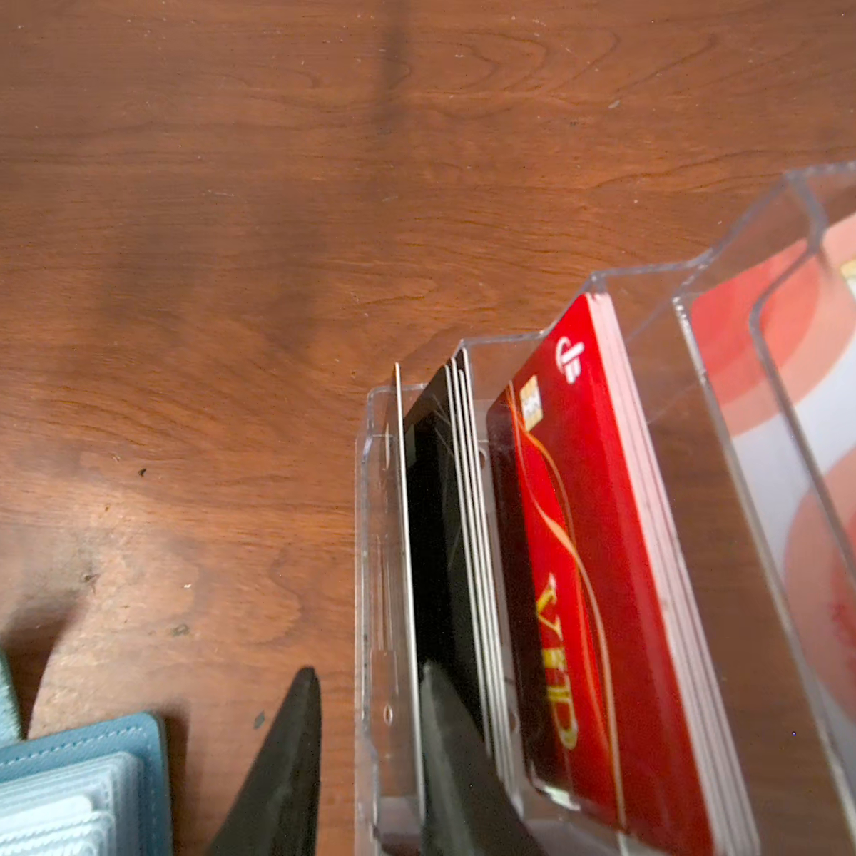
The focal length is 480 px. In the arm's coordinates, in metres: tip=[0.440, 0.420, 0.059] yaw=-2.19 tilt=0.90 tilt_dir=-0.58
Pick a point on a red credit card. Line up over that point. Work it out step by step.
Red credit card: pixel (608, 741)
Going straight down, the gripper lands at: (370, 681)
Gap right in the picture: about 0.041 m
Gap up in the picture: about -0.006 m
Picture right, in the arm's axes = (cos(yaw), sin(yaw)) = (cos(-2.19), sin(-2.19)) = (-0.580, -0.814)
Picture up, in the arm's axes = (-sin(yaw), cos(yaw)) = (0.814, -0.580)
Move = gap right * picture right + gap up * picture up = 0.041 * (-0.580, -0.814) + (-0.006) * (0.814, -0.580) = (-0.029, -0.030) m
Target = tip + move = (0.440, 0.420) + (-0.029, -0.030) = (0.411, 0.390) m
Distance to move = sqrt((-0.029)^2 + (-0.030)^2) = 0.042 m
Lined up already (within 0.02 m)? 0.042 >= 0.02, so no
